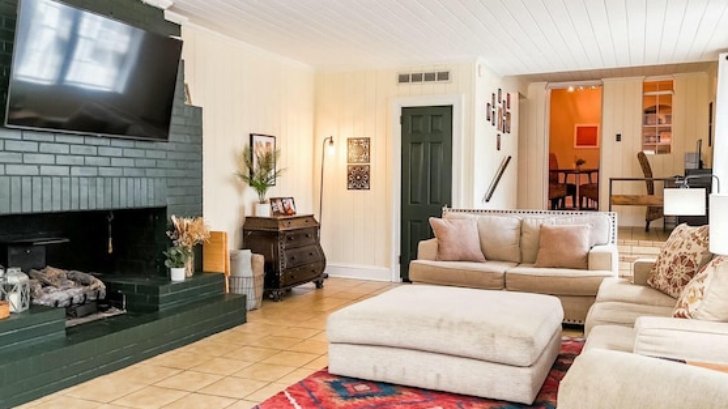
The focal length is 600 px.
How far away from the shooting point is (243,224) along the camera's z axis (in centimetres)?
611

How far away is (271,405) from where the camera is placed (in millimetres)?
3158

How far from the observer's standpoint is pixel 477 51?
6393mm

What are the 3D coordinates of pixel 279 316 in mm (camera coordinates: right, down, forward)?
(-736, 975, 5240)

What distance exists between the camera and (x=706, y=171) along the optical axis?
20.6ft

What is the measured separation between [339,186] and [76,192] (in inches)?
151

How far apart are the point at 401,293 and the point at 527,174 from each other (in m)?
6.55

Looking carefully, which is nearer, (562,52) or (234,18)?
(234,18)

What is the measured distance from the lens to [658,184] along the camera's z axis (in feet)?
29.9

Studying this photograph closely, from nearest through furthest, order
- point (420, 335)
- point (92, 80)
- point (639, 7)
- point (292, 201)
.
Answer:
1. point (420, 335)
2. point (92, 80)
3. point (639, 7)
4. point (292, 201)

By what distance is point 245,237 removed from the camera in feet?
20.0

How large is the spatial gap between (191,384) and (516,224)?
11.0 feet

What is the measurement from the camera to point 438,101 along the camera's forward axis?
6.86 metres

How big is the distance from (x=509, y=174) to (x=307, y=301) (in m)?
4.43

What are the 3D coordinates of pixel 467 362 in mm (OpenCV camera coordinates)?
(552, 845, 3213)

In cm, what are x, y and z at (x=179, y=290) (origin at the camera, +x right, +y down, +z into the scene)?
(-137, 64, 450)

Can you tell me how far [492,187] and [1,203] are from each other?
18.5ft

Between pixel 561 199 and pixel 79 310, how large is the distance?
28.6 ft

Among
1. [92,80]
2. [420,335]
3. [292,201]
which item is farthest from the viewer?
[292,201]

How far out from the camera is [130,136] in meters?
4.26

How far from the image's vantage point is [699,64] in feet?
25.9

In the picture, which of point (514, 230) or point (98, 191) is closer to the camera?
point (98, 191)
